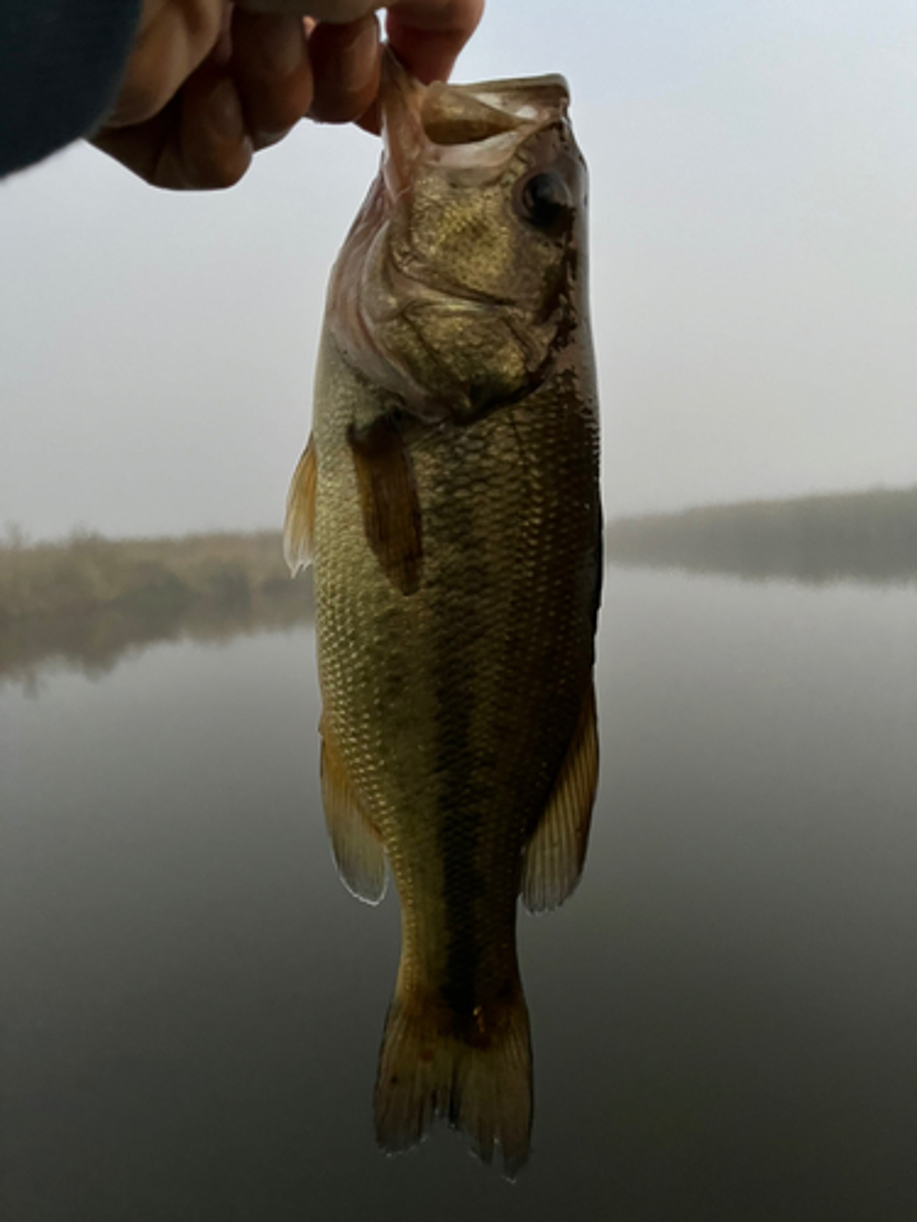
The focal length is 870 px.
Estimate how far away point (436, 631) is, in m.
0.24
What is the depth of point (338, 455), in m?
0.24
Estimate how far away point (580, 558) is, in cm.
24.9
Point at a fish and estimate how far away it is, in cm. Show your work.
Pixel: (460, 582)
Opposite edges: (460, 94), (470, 1140)
Apparent size = sqrt((470 - 460)^2 + (1140 - 94)^2) = 1046 px
Real size ≈ 30.0 cm
Distance = focal length * real size / apparent size = 870 * 30.0 / 1046 = 25.0 cm
